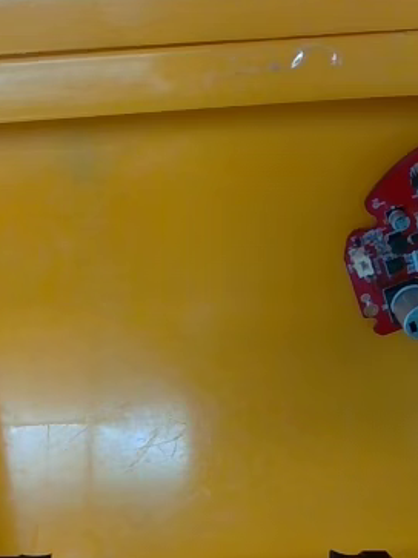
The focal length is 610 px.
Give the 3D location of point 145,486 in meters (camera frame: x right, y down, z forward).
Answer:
(-0.030, 0.097, 0.281)

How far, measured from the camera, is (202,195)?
0.225 m

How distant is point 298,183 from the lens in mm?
225

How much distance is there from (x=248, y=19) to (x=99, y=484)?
21.7 cm

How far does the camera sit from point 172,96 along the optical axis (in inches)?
5.91

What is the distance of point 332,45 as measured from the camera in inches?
5.78

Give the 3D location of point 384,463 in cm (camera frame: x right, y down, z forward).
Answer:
(8.2, 8.6, 28.0)

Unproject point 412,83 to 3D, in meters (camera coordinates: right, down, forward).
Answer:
(0.051, -0.049, 0.152)

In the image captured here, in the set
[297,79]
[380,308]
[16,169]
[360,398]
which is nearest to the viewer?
[297,79]

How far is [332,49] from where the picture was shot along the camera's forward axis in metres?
0.147

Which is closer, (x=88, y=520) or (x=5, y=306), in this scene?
(x=5, y=306)

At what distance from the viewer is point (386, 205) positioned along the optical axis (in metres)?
0.216

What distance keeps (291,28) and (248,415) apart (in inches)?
6.71

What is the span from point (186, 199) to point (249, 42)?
0.085 metres

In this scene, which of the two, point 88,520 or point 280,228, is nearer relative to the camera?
point 280,228

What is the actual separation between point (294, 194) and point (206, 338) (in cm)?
6.9

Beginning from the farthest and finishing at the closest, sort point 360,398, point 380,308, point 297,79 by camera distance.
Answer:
point 360,398 > point 380,308 > point 297,79

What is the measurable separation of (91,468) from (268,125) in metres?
0.171

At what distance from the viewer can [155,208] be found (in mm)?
227

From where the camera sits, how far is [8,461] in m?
0.273

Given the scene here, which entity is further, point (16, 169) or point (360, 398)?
point (360, 398)

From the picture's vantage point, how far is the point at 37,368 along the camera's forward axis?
0.831 ft
